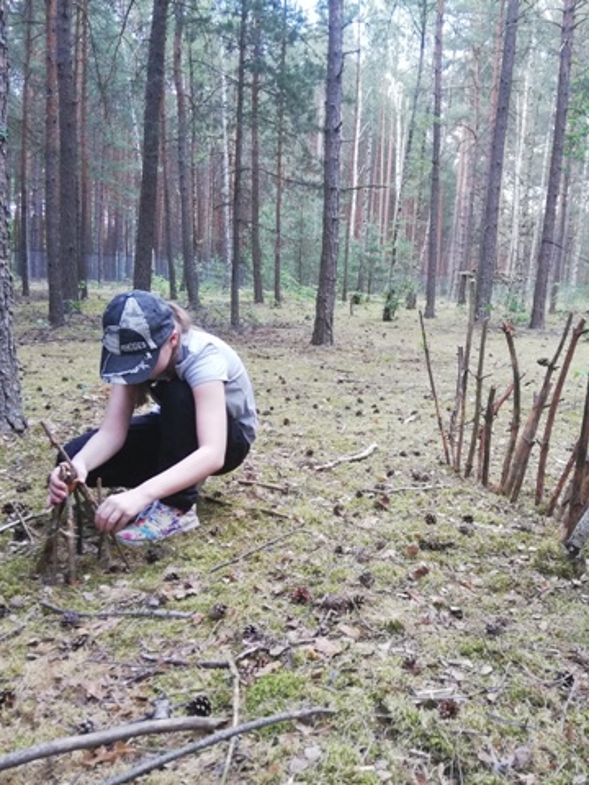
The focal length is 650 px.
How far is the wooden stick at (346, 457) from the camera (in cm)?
385.9
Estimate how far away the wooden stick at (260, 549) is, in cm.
251.6
